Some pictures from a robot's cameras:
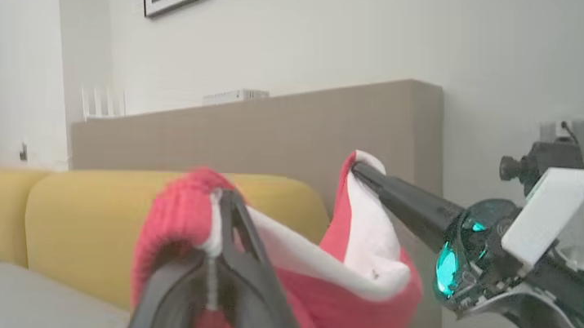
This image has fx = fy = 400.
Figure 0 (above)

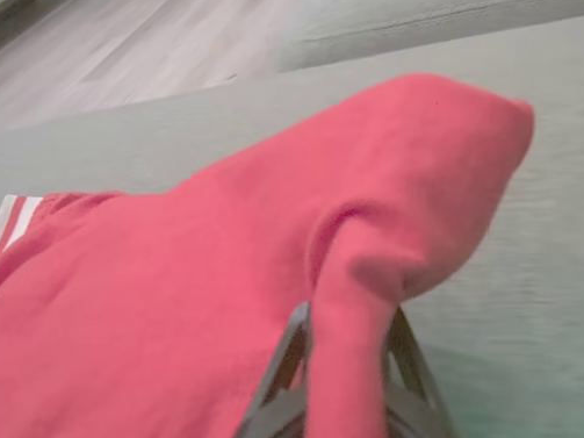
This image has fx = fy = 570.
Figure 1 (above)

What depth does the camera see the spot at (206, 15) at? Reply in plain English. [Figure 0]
The depth is 1.58 metres.
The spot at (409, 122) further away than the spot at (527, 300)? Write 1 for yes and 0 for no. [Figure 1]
0
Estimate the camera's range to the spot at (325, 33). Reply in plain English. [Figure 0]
Estimated at 1.31 metres.
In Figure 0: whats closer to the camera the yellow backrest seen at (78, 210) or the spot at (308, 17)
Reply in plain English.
Going with the yellow backrest seen at (78, 210).
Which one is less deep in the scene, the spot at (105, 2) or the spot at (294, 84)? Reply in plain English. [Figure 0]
Pretty sure it's the spot at (294, 84).
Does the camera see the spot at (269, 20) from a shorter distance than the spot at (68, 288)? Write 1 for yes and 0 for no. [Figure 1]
0
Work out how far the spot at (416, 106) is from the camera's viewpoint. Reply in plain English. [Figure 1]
0.11 metres.
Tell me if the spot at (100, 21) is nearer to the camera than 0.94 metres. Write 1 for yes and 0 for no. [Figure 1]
0
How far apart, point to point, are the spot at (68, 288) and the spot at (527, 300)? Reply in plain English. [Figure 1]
Straight line: 0.13 metres.
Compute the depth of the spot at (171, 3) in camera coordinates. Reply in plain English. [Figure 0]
About 1.63 metres.
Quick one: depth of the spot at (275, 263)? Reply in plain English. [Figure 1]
0.12 metres from the camera.
